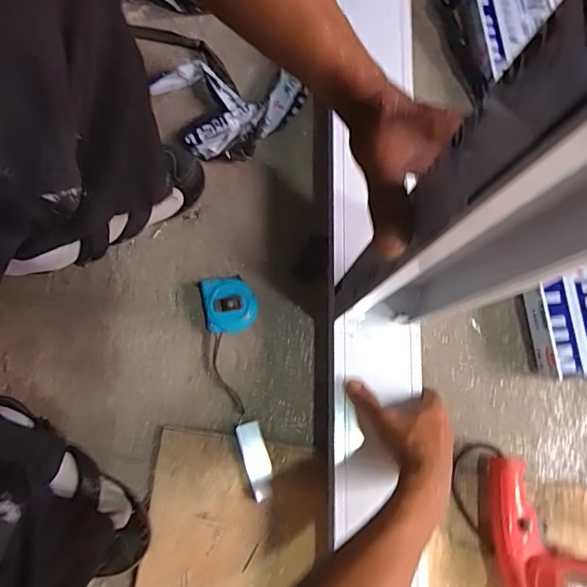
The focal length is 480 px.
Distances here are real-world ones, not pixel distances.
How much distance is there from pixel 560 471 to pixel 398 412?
0.274 m

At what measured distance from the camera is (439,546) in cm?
57.8

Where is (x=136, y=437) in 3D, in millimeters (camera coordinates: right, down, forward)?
(-199, 183, 596)

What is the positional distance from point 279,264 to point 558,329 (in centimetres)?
35.9

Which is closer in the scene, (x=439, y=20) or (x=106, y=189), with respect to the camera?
(x=106, y=189)

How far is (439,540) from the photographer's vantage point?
579 mm

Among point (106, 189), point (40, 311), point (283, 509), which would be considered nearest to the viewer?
point (106, 189)

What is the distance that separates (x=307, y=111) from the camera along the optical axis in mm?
693

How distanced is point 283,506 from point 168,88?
0.577m

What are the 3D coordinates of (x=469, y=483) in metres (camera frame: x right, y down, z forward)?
(0.218, 0.237, 0.590)

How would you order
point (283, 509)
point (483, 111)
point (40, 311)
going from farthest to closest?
point (40, 311), point (283, 509), point (483, 111)

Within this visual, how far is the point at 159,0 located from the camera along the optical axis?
69.8 centimetres

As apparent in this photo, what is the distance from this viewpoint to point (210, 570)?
56.3cm

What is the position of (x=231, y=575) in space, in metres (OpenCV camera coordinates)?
(-0.074, 0.338, 0.561)

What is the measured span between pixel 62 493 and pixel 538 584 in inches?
21.09

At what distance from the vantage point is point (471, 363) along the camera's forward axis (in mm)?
626

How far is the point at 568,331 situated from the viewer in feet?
1.923

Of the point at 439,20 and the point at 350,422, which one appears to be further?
the point at 439,20

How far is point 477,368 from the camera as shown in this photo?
0.624 m

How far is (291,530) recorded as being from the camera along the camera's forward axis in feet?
1.839

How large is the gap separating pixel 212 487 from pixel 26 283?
1.187 feet

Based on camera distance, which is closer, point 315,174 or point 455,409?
point 455,409

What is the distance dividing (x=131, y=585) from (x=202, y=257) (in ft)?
1.368
